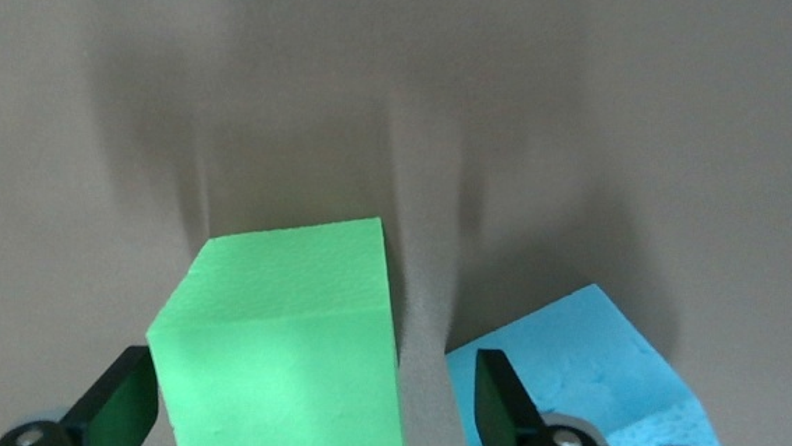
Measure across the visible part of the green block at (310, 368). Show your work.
Physical size ≈ 5.9 cm
Edge pixels: (160, 385), (395, 360)
Size in the image = √((395 - 160)² + (385 - 360)²) = 236 px
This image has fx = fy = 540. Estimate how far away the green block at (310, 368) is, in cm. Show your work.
Depth = focal length · physical size / size in the image = 540 · 5.9 / 236 = 13.5 cm
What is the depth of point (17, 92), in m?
0.175
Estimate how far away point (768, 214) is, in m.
0.181
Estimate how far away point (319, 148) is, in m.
0.178
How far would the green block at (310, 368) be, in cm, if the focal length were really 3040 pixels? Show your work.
Depth = focal length · physical size / size in the image = 3040 · 5.9 / 236 = 76.0 cm
